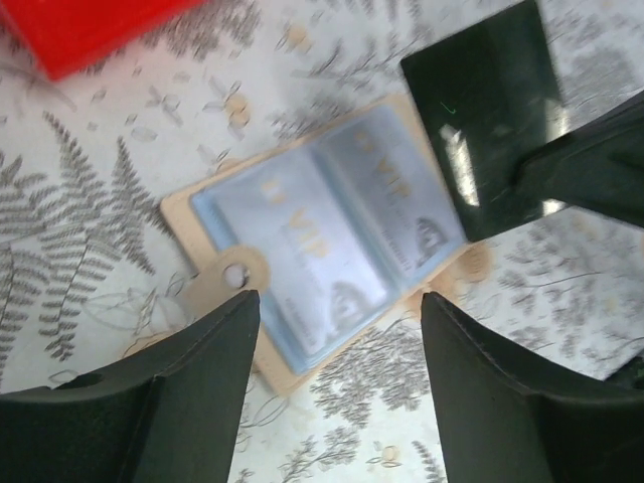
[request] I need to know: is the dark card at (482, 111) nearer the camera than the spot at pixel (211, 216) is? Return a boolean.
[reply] true
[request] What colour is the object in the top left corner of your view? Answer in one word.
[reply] Red
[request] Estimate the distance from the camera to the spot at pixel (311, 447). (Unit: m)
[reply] 0.201
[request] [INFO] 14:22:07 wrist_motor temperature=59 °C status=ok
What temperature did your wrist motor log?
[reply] 59 °C
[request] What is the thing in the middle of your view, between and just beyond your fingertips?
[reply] A flat holder with clear panels
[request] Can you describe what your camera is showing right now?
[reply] My black gripper fingers are over a tan-edged holder with clear, bluish panels, lying on a floral-patterned surface with a red object and a dark flat piece nearby.
